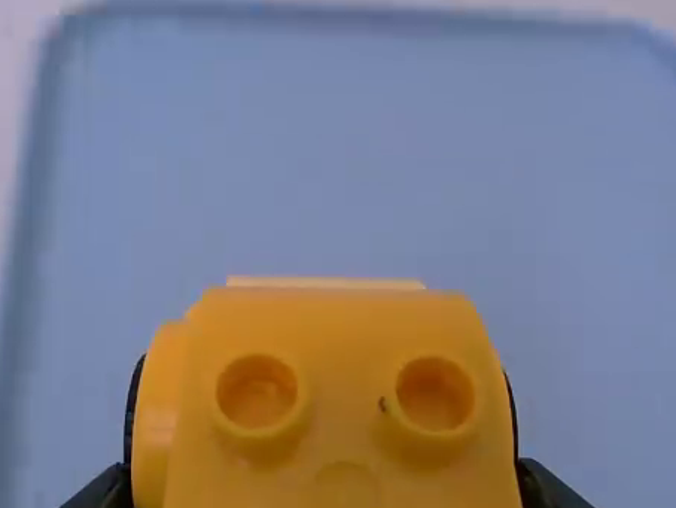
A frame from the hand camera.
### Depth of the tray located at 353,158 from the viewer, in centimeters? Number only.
21.8

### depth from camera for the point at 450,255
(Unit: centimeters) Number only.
20.5

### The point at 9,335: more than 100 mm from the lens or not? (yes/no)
Yes.

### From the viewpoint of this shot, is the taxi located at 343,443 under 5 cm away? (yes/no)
No.

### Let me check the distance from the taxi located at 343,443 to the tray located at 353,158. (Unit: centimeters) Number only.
16.0

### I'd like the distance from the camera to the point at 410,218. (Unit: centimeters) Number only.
21.0

